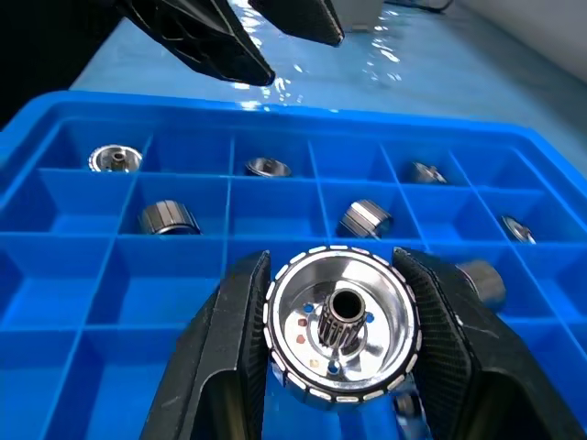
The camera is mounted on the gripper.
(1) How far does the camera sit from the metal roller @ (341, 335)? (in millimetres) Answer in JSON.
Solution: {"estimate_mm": 76}
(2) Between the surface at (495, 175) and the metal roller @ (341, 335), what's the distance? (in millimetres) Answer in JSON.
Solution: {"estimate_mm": 256}
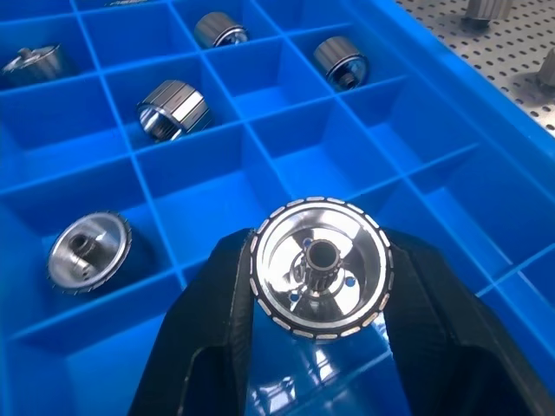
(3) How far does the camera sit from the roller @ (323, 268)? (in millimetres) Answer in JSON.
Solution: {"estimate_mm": 89}
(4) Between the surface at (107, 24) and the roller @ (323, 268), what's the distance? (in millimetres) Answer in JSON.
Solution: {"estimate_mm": 201}
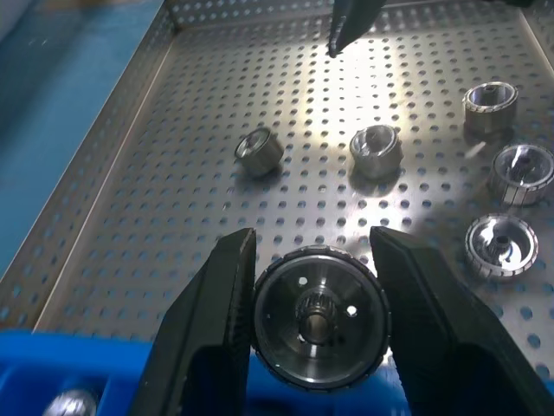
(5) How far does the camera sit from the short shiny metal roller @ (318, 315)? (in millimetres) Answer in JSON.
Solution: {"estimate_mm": 82}
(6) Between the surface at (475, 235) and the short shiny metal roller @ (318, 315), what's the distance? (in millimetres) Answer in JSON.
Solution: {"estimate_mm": 169}
